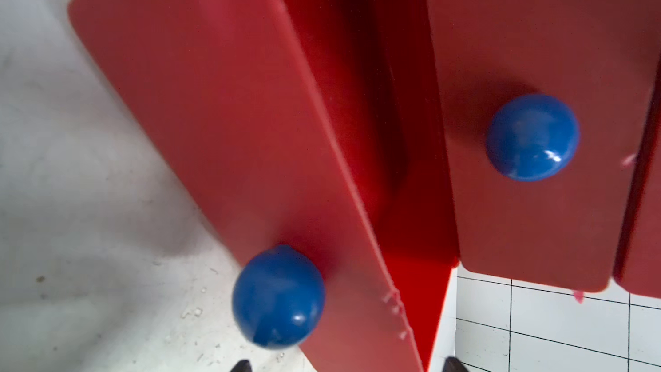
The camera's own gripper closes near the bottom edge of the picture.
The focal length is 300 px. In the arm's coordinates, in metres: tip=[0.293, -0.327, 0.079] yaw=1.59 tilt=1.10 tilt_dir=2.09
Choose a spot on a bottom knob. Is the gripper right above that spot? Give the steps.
Bottom knob: pixel (279, 298)
Going straight down, the gripper lands at: (209, 326)
Gap right in the image: about -0.013 m (measured in the arm's xy plane; from this camera angle, the point appears right of the landing spot)
Gap up in the image: about 0.023 m
Image right, in the arm's axes = (cos(yaw), sin(yaw)) = (cos(1.59), sin(1.59)) = (-0.019, 1.000)
Image up, in the arm's axes = (-sin(yaw), cos(yaw)) = (-1.000, -0.019)
Move = gap right * image right + gap up * image up = -0.013 * (-0.019, 1.000) + 0.023 * (-1.000, -0.019) = (-0.023, -0.013) m
Goal = tip + move = (0.293, -0.327) + (-0.023, -0.013) = (0.270, -0.340) m
Distance to move = sqrt((-0.023)^2 + (-0.013)^2) = 0.026 m
Lined up (within 0.02 m)? 0.026 >= 0.02, so no
